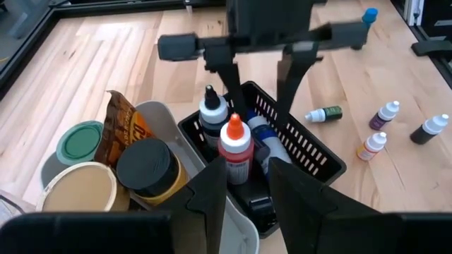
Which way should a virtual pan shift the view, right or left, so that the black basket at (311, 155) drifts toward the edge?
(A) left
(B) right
A
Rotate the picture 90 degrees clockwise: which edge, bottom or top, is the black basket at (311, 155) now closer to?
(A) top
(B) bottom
B
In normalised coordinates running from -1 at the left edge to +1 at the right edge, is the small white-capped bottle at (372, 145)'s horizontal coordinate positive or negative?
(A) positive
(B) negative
A
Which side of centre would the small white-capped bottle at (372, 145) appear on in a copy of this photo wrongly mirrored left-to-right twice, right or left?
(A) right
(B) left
A
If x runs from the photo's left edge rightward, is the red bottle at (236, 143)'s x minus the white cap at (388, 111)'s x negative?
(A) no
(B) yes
B
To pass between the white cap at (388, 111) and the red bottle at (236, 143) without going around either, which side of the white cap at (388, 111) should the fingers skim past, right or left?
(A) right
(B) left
B
